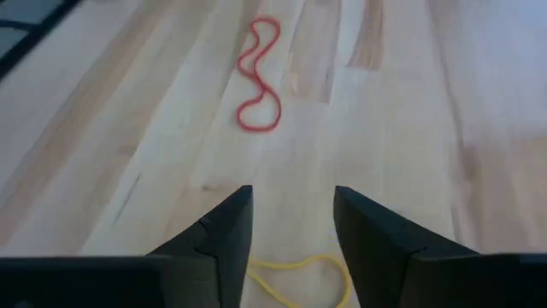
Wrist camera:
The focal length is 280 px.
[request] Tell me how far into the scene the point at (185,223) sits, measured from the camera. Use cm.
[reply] 17.3cm
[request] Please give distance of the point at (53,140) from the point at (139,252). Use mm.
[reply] 114mm
